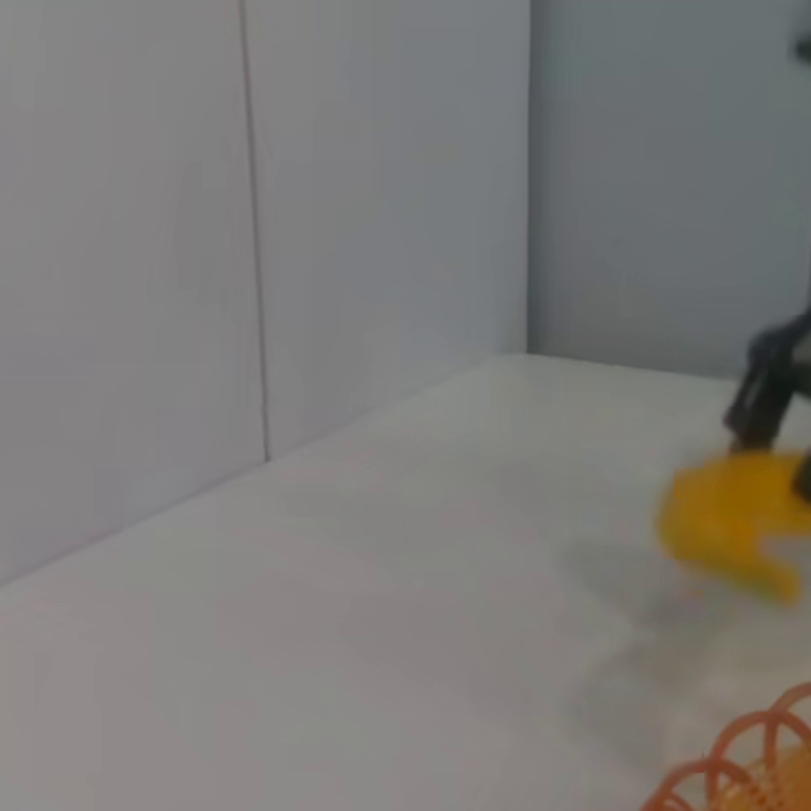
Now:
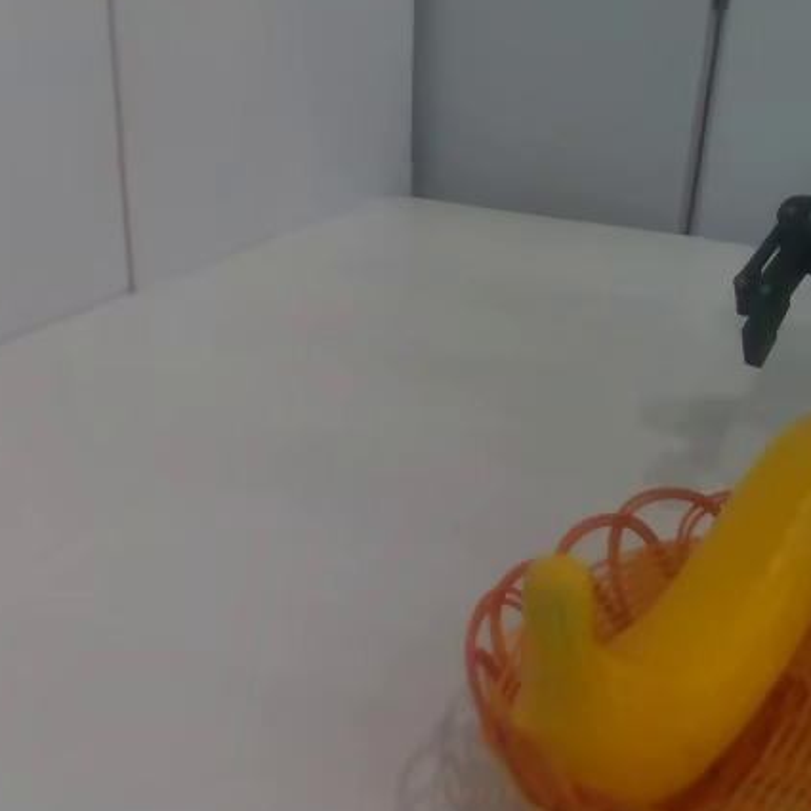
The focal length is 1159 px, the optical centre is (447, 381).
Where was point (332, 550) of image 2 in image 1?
[475, 737]
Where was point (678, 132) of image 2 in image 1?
[794, 286]
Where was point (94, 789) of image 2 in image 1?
out of view
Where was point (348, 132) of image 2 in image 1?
[466, 295]
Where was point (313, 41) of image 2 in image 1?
[434, 213]
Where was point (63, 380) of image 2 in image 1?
[205, 554]
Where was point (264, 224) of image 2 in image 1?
[388, 387]
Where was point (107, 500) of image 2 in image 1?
[252, 682]
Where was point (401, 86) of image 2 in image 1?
[516, 249]
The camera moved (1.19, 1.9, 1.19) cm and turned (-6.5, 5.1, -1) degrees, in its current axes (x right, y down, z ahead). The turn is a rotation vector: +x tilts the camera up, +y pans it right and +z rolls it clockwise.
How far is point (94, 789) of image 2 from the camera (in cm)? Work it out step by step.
Match in image 1: out of view, so can't triangulate
Depth by eye ≈ 31.1 cm
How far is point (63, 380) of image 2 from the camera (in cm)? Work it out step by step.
Match in image 1: (205, 554)
Lens distortion: small
Corrected for the turn = (205, 554) rotated by (6.5, -5.1, 1) degrees = (96, 418)
Parallax in y = 418 - 380 = 38 px
Pixels from centre = 418 - 381 = 37 px
Depth = (focal length · move down - pixels from centre · move ahead) / parallax = (1159 · 1.9 - 37 · 1.19) / 38 = (2202.1 - 44.03) / 38 = 2158.07 / 38 = 56.8 cm
